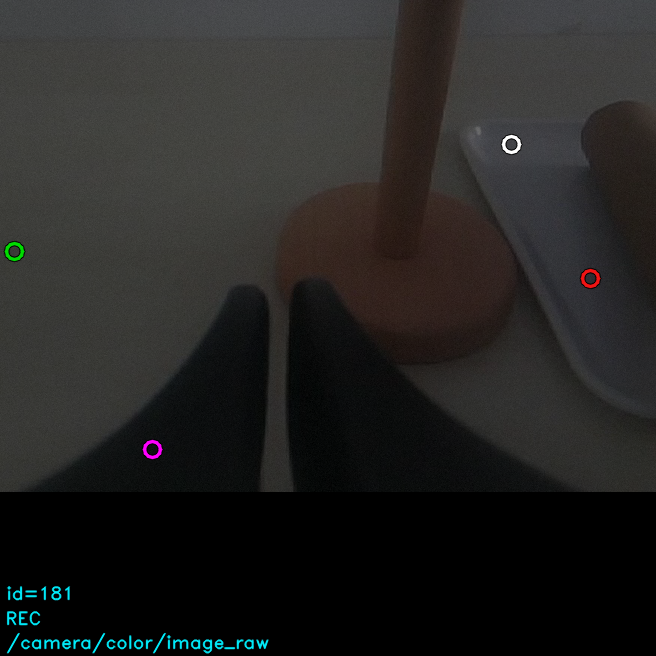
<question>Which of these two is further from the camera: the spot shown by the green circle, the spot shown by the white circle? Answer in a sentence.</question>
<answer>The spot shown by the white circle is farther.</answer>
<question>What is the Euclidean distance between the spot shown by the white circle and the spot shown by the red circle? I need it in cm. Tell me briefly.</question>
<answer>Looks like 14.1 cm.</answer>
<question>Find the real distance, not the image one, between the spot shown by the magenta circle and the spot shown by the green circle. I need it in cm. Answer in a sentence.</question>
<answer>My estimate is 37.4 cm.</answer>
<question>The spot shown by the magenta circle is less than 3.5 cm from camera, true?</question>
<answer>no</answer>
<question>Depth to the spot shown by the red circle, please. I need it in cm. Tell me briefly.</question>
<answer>Estimated at 42.2 cm.</answer>
